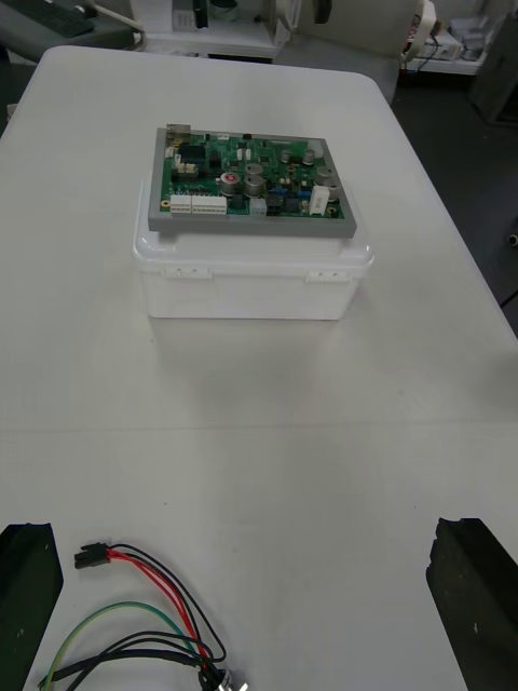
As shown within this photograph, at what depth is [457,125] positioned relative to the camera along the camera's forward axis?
2347mm

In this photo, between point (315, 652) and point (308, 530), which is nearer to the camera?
point (315, 652)

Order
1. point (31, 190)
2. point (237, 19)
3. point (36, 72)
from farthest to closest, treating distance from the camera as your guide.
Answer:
point (237, 19)
point (36, 72)
point (31, 190)

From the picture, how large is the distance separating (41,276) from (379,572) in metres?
0.473

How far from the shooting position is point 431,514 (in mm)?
389

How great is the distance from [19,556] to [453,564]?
9.1 cm

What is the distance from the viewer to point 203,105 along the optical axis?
80.1 cm

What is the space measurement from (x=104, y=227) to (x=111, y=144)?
21.0 cm

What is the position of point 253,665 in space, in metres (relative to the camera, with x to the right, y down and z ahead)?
(-0.002, 0.237, 0.307)

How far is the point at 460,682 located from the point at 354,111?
0.923 metres

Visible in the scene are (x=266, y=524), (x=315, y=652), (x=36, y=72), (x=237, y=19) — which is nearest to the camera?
(x=315, y=652)

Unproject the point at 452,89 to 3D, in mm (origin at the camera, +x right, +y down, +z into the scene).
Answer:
(1240, -1604, 2631)

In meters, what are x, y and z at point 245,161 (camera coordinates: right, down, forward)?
(-0.010, -0.187, 0.433)

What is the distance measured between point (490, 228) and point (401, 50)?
31.54 inches

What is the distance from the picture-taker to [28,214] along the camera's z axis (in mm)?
561

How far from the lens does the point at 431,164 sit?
2061mm

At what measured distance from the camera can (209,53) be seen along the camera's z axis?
2.177 meters

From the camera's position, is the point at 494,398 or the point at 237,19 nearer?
the point at 494,398

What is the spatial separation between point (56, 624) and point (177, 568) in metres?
0.093

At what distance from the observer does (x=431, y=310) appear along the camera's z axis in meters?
0.547

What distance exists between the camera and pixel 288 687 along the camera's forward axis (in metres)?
0.303

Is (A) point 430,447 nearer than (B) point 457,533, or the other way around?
(B) point 457,533

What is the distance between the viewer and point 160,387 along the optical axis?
1.422 feet
